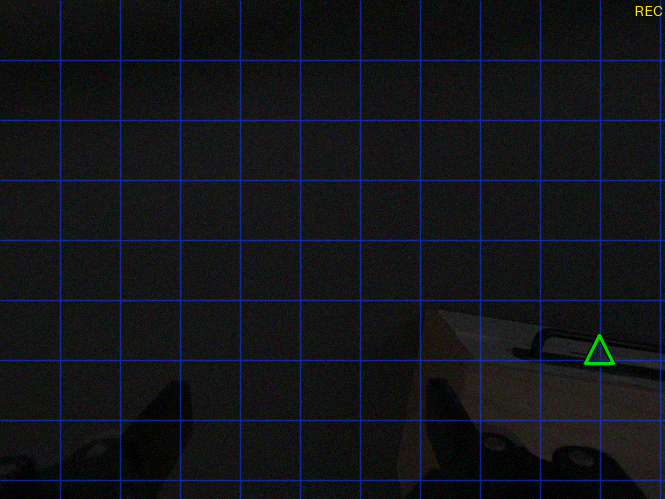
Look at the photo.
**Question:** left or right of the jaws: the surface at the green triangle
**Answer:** right

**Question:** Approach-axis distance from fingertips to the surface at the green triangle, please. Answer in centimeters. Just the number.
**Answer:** 26.6

